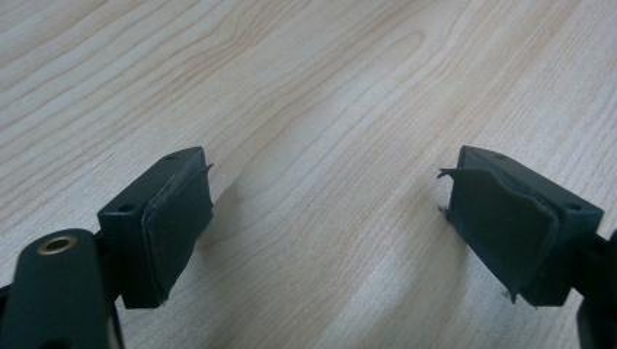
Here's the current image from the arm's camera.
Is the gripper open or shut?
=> The gripper is open, with a wide gap between its two fingers.
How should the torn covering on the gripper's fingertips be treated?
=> Trim or replace the frayed covering before gripping anything, so loose bits don't catch.
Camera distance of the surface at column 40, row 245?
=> 6.1 centimetres.
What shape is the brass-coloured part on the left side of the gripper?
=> It is a round ring with a hole in the middle.
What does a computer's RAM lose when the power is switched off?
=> The data stored in it
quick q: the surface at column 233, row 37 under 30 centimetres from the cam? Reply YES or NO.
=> YES.
